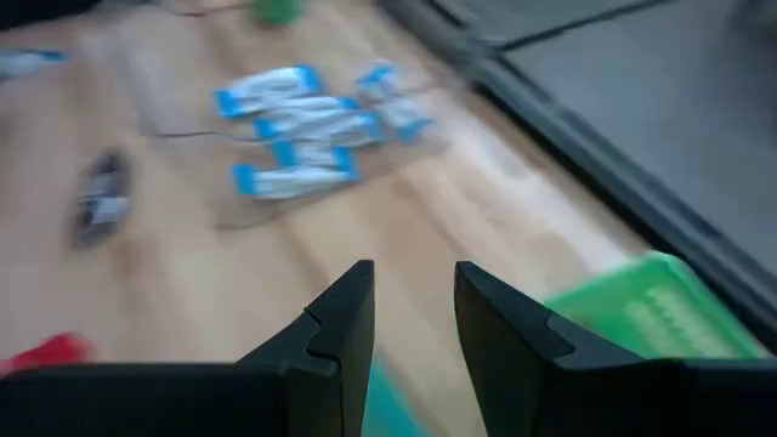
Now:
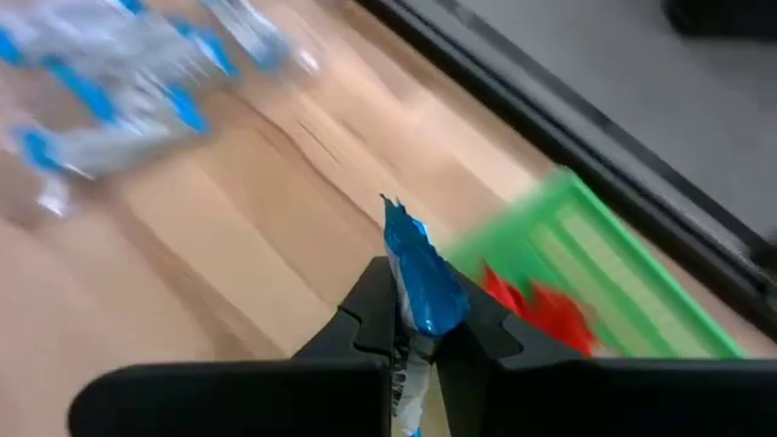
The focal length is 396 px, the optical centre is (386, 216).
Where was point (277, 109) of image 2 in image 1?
[410, 171]
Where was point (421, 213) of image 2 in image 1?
[522, 269]
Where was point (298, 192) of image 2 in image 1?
[421, 237]
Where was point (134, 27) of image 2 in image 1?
[314, 101]
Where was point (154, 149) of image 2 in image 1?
[317, 190]
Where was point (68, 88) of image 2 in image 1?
[265, 139]
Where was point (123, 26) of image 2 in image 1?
[306, 99]
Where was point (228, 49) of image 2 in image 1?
[379, 122]
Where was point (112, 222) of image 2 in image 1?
[281, 239]
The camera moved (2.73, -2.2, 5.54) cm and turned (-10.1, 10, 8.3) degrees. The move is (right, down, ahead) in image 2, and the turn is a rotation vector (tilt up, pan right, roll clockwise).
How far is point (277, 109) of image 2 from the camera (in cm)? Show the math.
Match in image 1: (410, 171)
Lens distortion: small
Corrected for the turn = (410, 171) rotated by (10.1, -10, -8.3) degrees = (328, 100)
Shift in x = 328 - 277 = 51 px
Pixels from centre = 328 - 386 = -58 px
Depth = (focal length · move right - pixels from centre · move ahead) / shift = (396 · 2.73 - (-58) · 5.54) / 51 = (1081.08 - (-321.32)) / 51 = 1402.4 / 51 = 27.5 cm
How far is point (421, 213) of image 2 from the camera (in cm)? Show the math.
Match in image 1: (522, 269)
Lens distortion: small
Corrected for the turn = (522, 269) rotated by (10.1, -10, -8.3) degrees = (449, 184)
Shift in y = 184 - 213 = -29 px
Pixels from centre = 184 - 216 = -32 px
Depth = (focal length · move down - pixels from centre · move ahead) / shift = (396 · (-2.2) - (-32) · 5.54) / (-29) = (-871.2 - (-177.28)) / (-29) = -693.92 / (-29) = 23.9 cm
